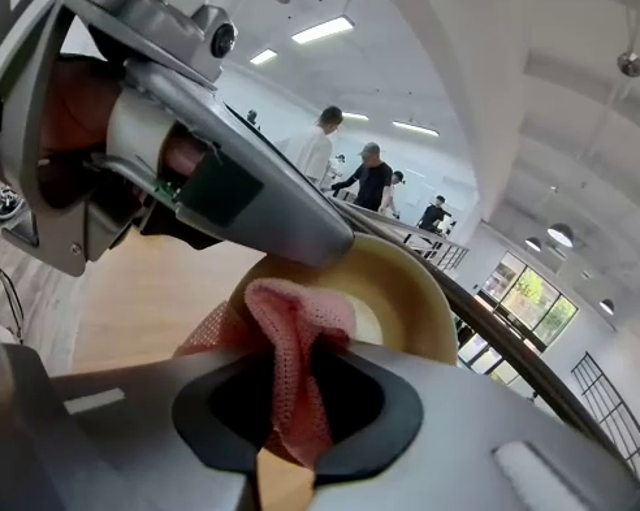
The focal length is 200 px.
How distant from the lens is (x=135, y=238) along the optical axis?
50.4 centimetres

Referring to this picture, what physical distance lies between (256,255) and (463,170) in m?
5.828

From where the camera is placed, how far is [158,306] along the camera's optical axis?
0.404 m

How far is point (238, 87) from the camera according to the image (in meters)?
4.104

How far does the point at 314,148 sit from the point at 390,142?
5345 millimetres

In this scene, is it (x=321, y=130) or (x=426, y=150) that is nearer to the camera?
(x=321, y=130)

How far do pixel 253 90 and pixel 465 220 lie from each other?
681.6cm

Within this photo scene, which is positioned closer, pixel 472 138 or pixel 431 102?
pixel 472 138

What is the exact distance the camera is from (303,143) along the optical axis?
52.64 inches

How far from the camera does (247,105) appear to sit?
4.555 m

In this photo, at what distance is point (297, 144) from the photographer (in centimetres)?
137.0

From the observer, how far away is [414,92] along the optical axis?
11.517 ft

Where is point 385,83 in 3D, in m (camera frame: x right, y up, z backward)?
(1.692, 4.076, -3.664)

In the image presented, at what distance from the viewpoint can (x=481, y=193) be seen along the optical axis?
342.2 cm

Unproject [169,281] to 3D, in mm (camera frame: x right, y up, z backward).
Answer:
(-428, -84, -476)

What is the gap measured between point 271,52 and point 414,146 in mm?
4473

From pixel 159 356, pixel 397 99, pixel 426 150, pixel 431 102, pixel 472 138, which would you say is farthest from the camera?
pixel 426 150
